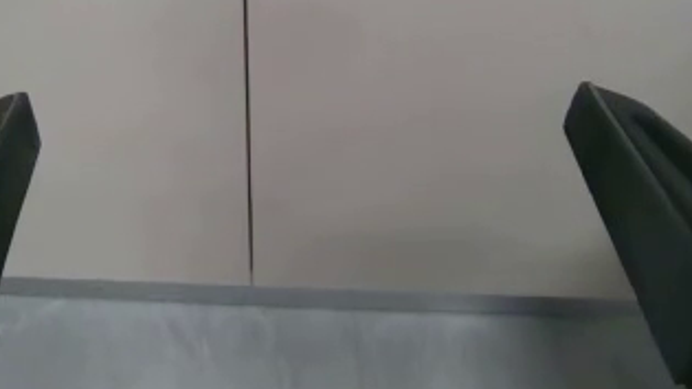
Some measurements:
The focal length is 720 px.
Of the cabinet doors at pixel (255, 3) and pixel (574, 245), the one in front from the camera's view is the cabinet doors at pixel (255, 3).
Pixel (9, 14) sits 497 millimeters from the camera.
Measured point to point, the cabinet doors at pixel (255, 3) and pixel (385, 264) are 335 millimeters apart.
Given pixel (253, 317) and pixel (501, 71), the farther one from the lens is pixel (253, 317).
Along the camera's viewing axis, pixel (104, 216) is 673 millimeters out.
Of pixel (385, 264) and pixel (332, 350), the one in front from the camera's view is pixel (385, 264).
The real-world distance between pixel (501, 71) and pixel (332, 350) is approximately 432 millimeters.
